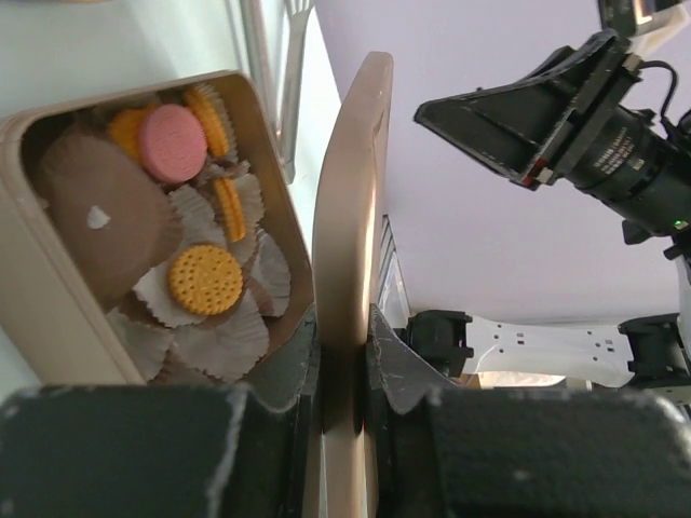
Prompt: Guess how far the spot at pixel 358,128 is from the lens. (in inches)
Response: 4.1

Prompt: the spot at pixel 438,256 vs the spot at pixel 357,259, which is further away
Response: spot at pixel 438,256

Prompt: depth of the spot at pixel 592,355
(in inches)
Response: 19.7

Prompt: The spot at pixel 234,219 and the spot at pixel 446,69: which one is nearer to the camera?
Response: spot at pixel 234,219

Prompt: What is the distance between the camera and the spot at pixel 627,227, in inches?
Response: 13.3

